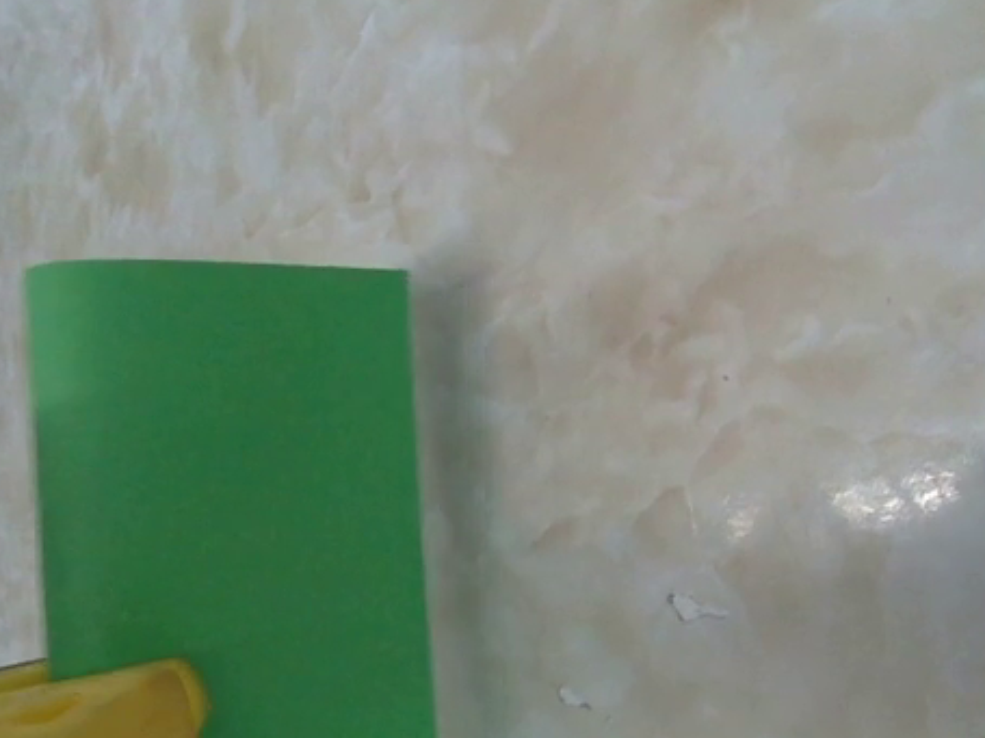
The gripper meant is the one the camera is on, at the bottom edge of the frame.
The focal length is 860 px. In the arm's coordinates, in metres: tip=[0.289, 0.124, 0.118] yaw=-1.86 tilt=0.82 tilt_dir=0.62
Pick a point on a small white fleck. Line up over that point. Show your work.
Small white fleck: pixel (689, 609)
Spot straight below the gripper: (948, 563)
Offset right in the image ≈ -0.065 m
Offset up in the image ≈ -0.019 m
Image right, in the arm's axes = (cos(yaw), sin(yaw)) = (cos(-1.86), sin(-1.86)) = (-0.285, -0.958)
Image up, in the arm's axes = (-sin(yaw), cos(yaw)) = (0.958, -0.285)
Move = offset right × image right + offset up × image up = -0.065 × (-0.285, -0.958) + (-0.019) × (0.958, -0.285) = (0.000, 0.068) m
Goal = tip + move = (0.289, 0.124) + (0.000, 0.068) = (0.289, 0.192) m
Distance to move = √(0.000² + 0.068²) = 0.068 m
Lined up before moving (within 0.02 m)? 0.068 ≥ 0.02, so no
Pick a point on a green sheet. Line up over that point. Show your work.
Green sheet: pixel (224, 407)
Spot straight below the gripper: (948, 563)
Offset right in the image ≈ -0.120 m
Offset up in the image ≈ 0.033 m
Image right, in the arm's axes = (cos(yaw), sin(yaw)) = (cos(-1.86), sin(-1.86)) = (-0.285, -0.958)
Image up, in the arm's axes = (-sin(yaw), cos(yaw)) = (0.958, -0.285)
Move = offset right × image right + offset up × image up = -0.120 × (-0.285, -0.958) + 0.033 × (0.958, -0.285) = (0.066, 0.106) m
Goal = tip + move = (0.289, 0.124) + (0.066, 0.106) = (0.355, 0.230) m
Distance to move = √(0.066² + 0.106²) = 0.125 m
Lined up before moving (within 0.02 m)? 0.125 ≥ 0.02, so no
